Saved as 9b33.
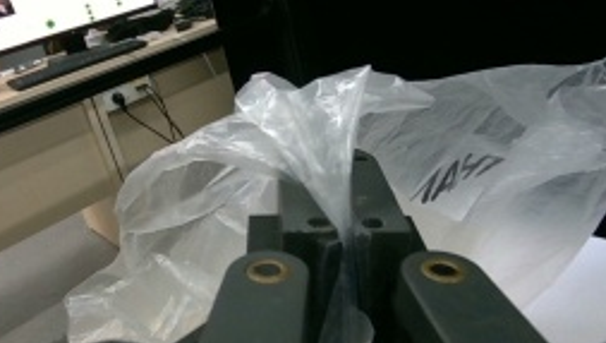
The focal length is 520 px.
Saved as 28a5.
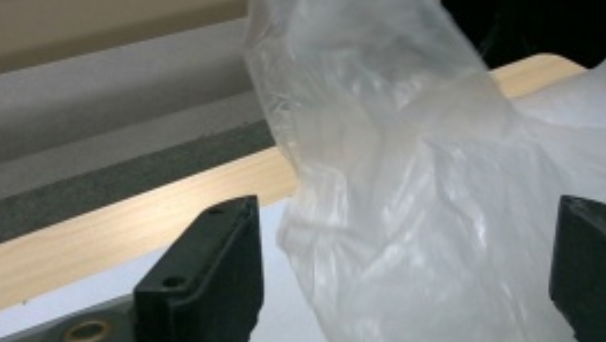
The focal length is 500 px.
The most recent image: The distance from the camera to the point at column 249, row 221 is 10 cm.
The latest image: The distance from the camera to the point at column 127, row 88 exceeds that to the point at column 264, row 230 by 166 cm.
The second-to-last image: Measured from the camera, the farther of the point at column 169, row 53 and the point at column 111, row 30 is the point at column 111, row 30.
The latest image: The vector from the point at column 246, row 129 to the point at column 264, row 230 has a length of 139 cm.
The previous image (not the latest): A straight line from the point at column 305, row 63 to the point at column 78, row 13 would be 85 cm long.
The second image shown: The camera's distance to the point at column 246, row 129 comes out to 176 cm.
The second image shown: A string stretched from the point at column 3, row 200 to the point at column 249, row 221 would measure 172 cm.
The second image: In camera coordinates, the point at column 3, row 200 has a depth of 158 cm.
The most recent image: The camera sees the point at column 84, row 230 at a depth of 44 cm.
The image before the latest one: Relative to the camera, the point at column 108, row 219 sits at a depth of 199 cm.
